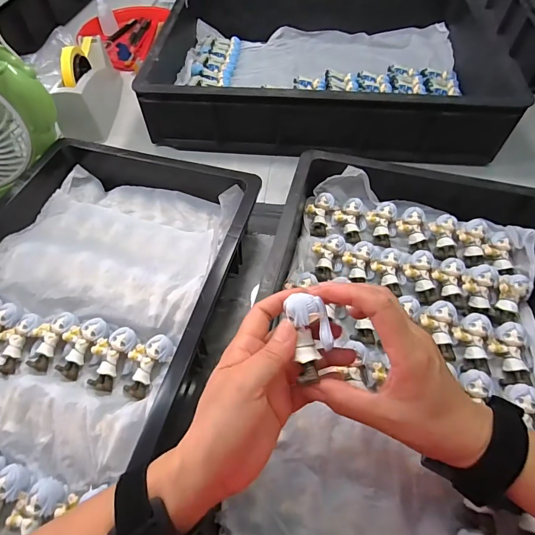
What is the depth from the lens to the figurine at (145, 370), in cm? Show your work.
Edge pixels: (164, 335), (127, 395)
True size across the view ≈ 7.4 cm
Apparent size = √((164 − 127)² + (395 − 335)²) = 70 px
Focal length ≈ 370 px
Distance = focal length × true size ÷ apparent size = 370 × 7.4 ÷ 70 = 39.1 cm
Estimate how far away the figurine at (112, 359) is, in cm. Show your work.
Edge pixels: (126, 326), (93, 389)
True size across the view ≈ 7.3 cm
Apparent size = √((126 − 93)² + (389 − 326)²) = 71 px
Distance = focal length × true size ÷ apparent size = 370 × 7.3 ÷ 71 = 38.0 cm
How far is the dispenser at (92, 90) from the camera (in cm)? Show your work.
Edge pixels: (97, 36), (76, 139)
True size across the view ≈ 19.6 cm
Apparent size = √((97 − 76)² + (139 − 36)²) = 105 px
Distance = focal length × true size ÷ apparent size = 370 × 19.6 ÷ 105 = 69.1 cm
